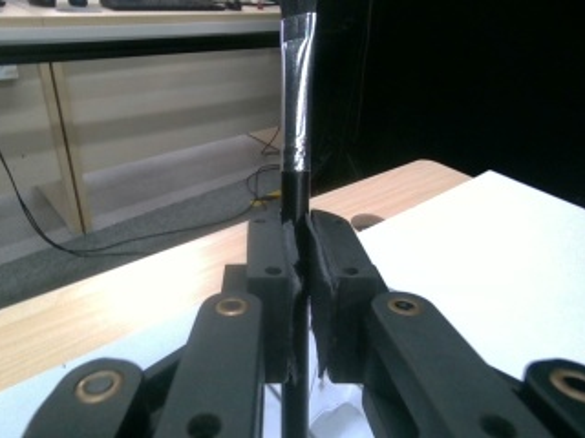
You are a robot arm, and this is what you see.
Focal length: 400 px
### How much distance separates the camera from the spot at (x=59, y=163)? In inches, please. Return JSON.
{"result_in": 48.0}

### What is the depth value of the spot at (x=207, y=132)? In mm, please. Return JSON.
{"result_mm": 1615}

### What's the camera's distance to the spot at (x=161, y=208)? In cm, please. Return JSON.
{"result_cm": 166.3}

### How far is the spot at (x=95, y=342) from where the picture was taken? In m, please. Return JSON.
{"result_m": 0.293}

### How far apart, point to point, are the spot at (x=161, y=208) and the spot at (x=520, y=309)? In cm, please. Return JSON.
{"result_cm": 151.3}

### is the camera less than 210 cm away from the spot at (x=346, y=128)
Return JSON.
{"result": true}

